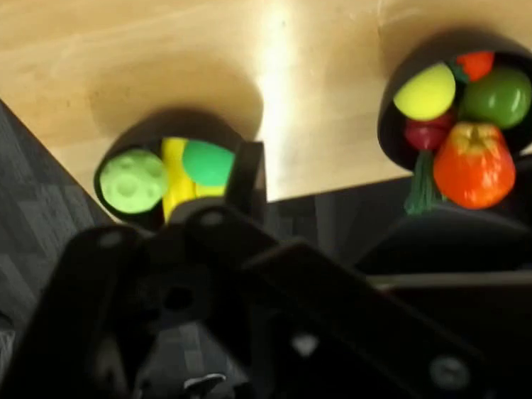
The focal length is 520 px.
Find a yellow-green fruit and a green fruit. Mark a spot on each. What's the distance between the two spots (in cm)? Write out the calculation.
Yellow-green fruit: pixel (425, 98), depth ≈ 47.8 cm
Green fruit: pixel (500, 92), depth ≈ 49.0 cm
Difference across the image ≈ 7.3 cm
Depth difference = 49.0 - 47.8 = 1.2 cm
Straight-line distance = √(difference across the image² + depth difference²) = √(7.3² + 1.2²) = 7.4 cm
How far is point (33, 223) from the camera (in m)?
2.110
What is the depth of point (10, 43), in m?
0.467
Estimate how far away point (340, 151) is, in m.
0.606
